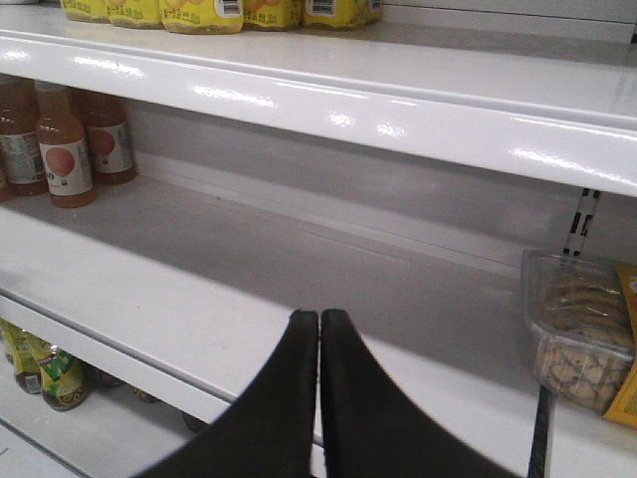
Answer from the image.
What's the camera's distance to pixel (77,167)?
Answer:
That's 76.8 cm.
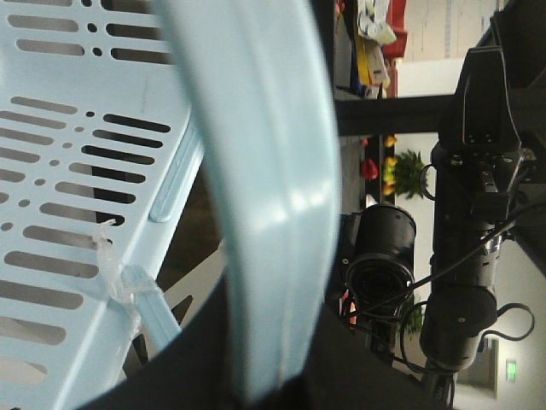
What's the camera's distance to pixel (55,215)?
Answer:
That's 25.4 cm.
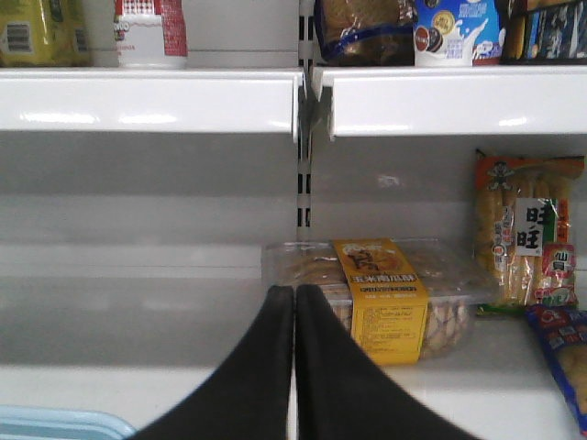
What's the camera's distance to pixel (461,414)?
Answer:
That's 41.0 cm.
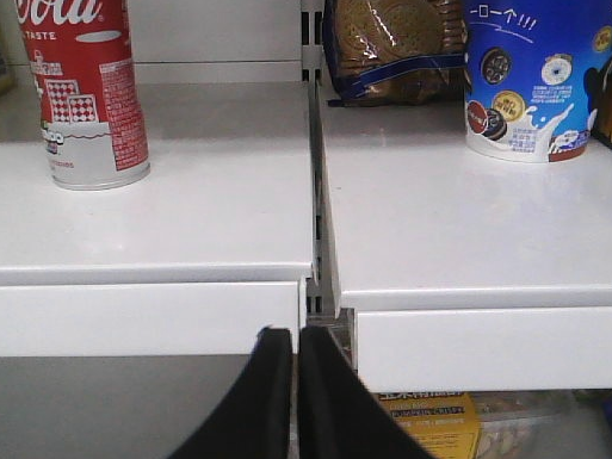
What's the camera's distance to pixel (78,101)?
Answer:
That's 28.6 cm.
